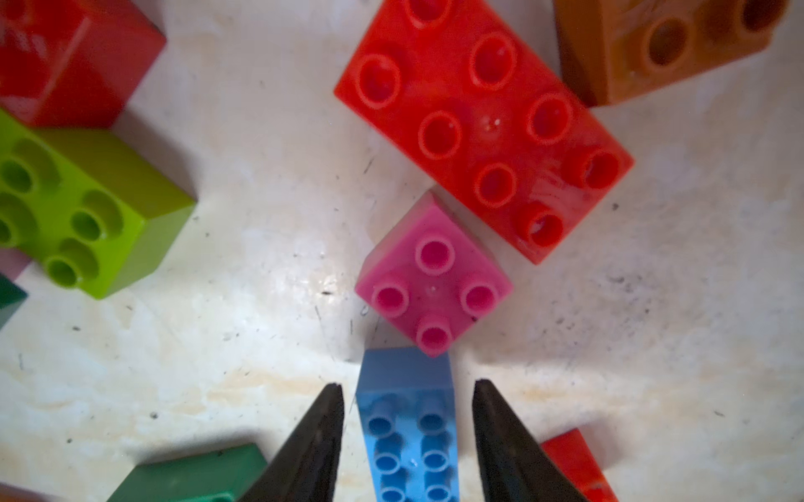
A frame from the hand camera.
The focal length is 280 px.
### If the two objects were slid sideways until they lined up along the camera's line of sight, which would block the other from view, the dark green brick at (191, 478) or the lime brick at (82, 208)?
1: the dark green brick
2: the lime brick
2: the lime brick

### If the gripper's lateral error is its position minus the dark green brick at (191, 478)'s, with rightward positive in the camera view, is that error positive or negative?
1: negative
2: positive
2: positive

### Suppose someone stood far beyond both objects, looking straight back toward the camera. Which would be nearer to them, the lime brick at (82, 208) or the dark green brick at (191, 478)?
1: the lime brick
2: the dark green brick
2: the dark green brick

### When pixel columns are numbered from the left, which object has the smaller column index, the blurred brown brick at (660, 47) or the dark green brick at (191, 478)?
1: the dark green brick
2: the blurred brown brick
1: the dark green brick

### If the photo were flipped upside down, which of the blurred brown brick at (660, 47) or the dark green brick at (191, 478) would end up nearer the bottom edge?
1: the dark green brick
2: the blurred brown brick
2: the blurred brown brick

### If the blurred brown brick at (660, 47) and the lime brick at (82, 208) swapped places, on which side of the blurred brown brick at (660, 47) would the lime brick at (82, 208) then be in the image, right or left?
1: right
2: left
1: right

